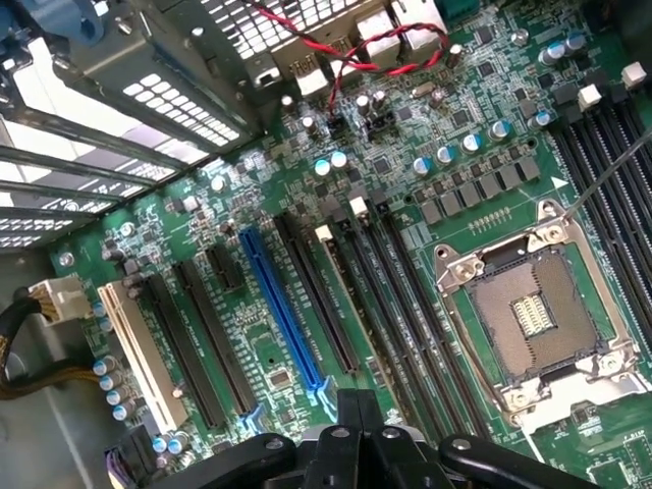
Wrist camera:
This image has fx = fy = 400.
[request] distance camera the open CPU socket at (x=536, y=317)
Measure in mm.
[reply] Roughly 204 millimetres.
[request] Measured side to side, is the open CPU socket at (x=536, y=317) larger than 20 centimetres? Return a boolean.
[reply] False
